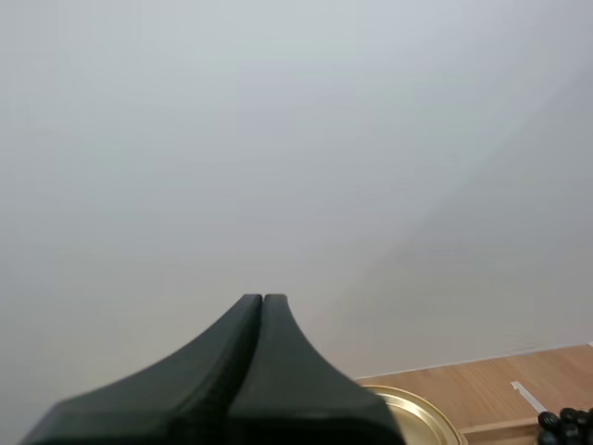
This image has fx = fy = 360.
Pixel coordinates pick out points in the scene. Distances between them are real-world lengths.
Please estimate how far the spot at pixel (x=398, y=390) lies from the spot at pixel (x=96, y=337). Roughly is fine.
Roughly 43 centimeters in a straight line.
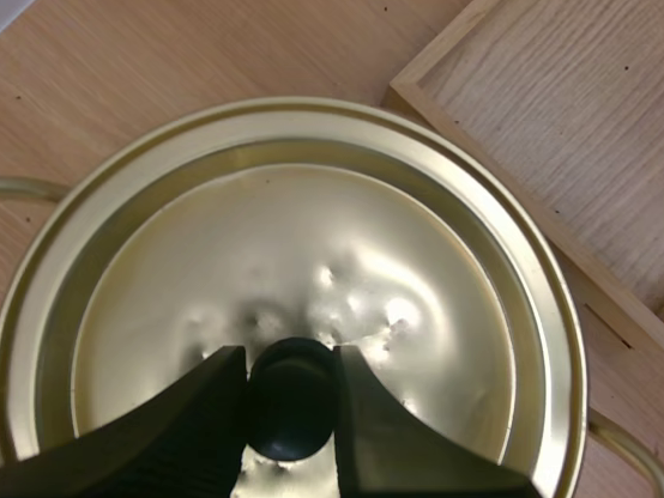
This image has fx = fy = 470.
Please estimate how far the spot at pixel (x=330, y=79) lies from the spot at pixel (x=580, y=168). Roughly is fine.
Roughly 12 centimeters in a straight line.
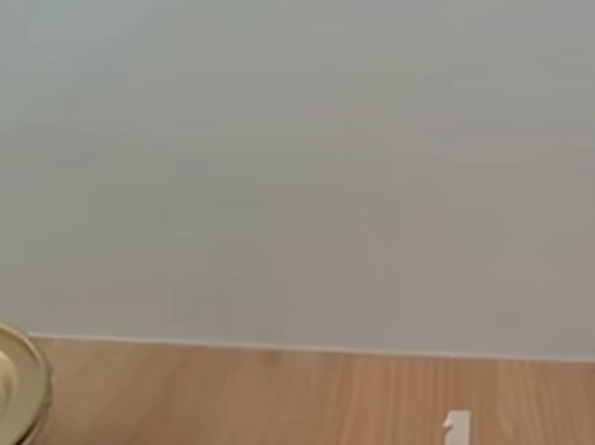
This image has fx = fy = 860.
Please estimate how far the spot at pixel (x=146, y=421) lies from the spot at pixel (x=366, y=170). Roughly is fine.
Roughly 17 centimeters in a straight line.
